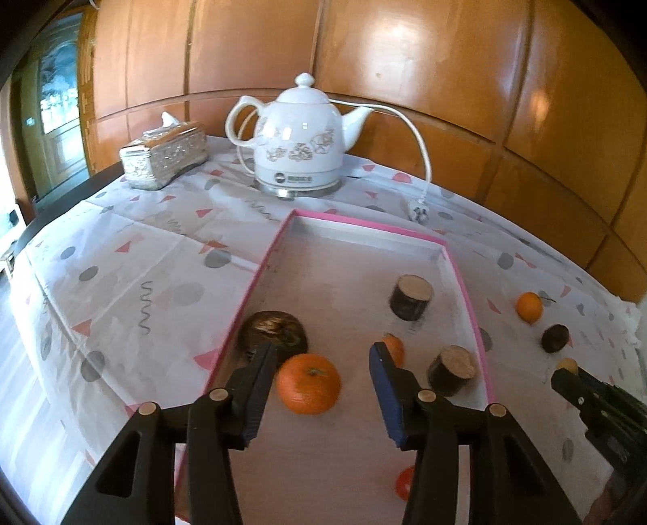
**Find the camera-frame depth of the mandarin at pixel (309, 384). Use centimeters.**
~12.9 centimeters.

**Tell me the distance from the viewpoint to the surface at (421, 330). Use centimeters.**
~20.5 centimeters.

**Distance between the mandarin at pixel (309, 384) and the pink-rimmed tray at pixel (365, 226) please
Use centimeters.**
~19.8 centimeters.

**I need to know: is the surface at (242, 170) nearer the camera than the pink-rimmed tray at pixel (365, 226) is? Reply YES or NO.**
NO.

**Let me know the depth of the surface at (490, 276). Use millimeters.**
~283 millimeters.

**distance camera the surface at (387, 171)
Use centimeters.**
~41.9 centimeters.

